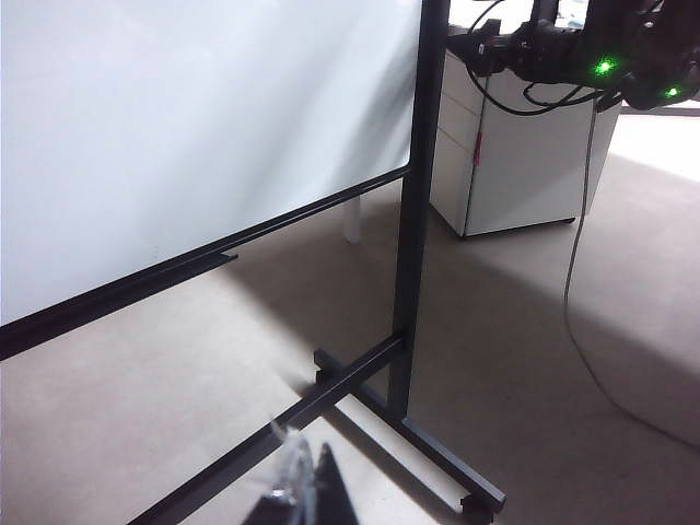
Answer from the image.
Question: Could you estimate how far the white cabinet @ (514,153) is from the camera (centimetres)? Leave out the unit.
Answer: 158.7

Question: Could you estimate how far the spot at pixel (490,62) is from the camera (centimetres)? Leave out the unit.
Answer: 56.4

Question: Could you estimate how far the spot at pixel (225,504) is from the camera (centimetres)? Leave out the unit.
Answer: 102.1

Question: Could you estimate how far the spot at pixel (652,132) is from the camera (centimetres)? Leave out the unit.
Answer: 274.6

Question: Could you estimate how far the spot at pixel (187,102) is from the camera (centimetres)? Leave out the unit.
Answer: 44.3

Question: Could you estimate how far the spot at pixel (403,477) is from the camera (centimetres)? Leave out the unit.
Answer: 107.0

